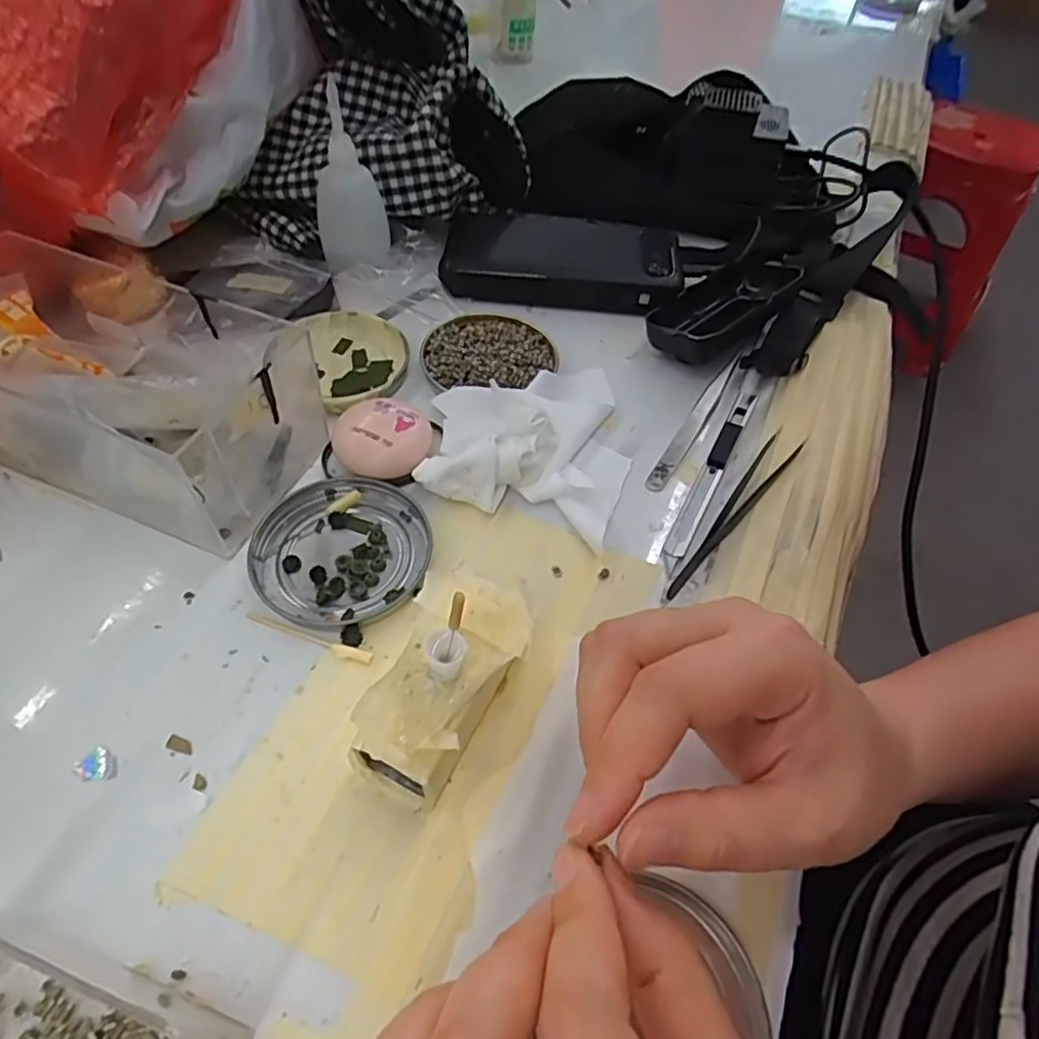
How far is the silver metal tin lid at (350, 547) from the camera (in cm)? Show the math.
Opposite edges: (246, 557), (431, 557)
Actual span parallel to the image plane ≈ 8.5 cm
Span in the image = 431 − 246 = 185 px
Focal length ≈ 650 px
Distance = focal length × actual span / span in the image = 650 × 8.5 / 185 = 29.9 cm
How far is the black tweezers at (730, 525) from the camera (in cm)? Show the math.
Opposite edges: (805, 439), (664, 603)
Actual span parallel to the image plane ≈ 10.8 cm
Span in the image = √((805 − 664)² + (603 − 439)²) = 216 px
Distance = focal length × actual span / span in the image = 650 × 10.8 / 216 = 32.5 cm
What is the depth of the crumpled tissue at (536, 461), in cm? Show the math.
Opposite edges: (432, 403), (629, 471)
Actual span parallel to the image plane ≈ 10.9 cm
Span in the image = √((629 − 432)² + (471 − 403)²) = 208 px
Distance = focal length × actual span / span in the image = 650 × 10.9 / 208 = 34.1 cm
